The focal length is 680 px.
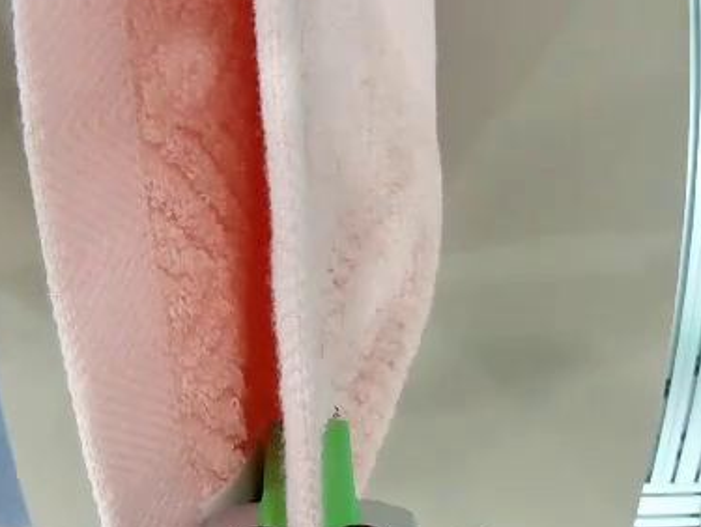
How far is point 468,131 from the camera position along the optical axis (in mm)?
470

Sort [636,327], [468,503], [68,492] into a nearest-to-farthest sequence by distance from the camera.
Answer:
[636,327] < [468,503] < [68,492]

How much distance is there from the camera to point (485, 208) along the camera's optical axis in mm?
483

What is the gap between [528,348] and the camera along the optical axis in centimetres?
50.6

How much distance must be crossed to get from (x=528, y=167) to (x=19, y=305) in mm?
442

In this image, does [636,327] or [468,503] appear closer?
[636,327]

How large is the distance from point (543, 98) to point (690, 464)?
1.505 ft

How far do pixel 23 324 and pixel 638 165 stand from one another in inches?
20.76

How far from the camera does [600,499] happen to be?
0.533 meters

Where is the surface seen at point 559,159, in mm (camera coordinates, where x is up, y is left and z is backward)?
(74, -150, -467)

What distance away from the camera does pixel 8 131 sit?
51.1 centimetres

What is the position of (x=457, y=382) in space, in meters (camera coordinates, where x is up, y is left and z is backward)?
(-0.092, -0.084, -0.521)

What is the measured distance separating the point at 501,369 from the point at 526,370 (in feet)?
0.064

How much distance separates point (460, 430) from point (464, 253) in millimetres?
147

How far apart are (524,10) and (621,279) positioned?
8.22 inches

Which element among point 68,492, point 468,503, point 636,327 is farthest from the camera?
point 68,492

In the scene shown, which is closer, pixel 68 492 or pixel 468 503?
pixel 468 503

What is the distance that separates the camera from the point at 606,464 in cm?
52.4

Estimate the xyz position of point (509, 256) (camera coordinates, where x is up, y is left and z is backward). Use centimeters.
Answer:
(0.5, -11.7, -49.0)

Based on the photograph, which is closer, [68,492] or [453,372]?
[453,372]

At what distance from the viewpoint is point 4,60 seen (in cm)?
49.5

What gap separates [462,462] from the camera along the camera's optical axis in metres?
0.538

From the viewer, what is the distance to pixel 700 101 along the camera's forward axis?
0.564 metres
